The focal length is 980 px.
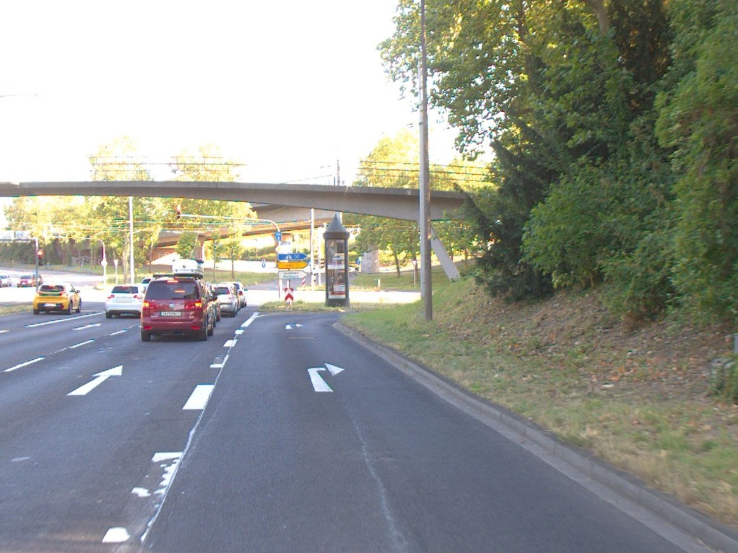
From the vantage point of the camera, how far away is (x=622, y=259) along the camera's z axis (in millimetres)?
16086

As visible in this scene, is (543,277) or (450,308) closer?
(543,277)

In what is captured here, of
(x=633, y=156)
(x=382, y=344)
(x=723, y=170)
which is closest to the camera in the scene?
(x=723, y=170)

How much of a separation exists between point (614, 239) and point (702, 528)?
498 inches

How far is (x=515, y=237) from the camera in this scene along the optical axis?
80.2 ft

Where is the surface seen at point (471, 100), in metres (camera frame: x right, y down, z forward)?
(3.35, -5.50, 32.32)

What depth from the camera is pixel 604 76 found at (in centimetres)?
2086

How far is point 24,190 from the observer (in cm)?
5432

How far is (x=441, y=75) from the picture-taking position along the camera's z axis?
115 ft

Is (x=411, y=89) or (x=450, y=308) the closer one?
(x=450, y=308)

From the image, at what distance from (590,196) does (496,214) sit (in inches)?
229

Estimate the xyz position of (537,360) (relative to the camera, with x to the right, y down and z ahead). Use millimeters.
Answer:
(2762, 1313, 16145)

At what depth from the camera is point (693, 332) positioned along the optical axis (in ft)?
46.3

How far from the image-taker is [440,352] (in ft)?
59.9

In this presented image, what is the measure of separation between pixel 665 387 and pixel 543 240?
8647 millimetres

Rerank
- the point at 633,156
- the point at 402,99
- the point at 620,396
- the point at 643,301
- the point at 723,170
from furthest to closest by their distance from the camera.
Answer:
1. the point at 402,99
2. the point at 633,156
3. the point at 643,301
4. the point at 723,170
5. the point at 620,396

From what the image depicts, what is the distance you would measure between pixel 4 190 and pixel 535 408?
163 ft

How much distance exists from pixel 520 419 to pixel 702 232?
3933mm

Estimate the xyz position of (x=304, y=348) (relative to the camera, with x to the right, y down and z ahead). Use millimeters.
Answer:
(-1491, 1569, 22678)

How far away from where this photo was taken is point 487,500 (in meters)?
7.05

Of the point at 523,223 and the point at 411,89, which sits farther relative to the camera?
the point at 411,89

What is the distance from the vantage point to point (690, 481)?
21.8ft

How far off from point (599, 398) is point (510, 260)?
13.5 metres
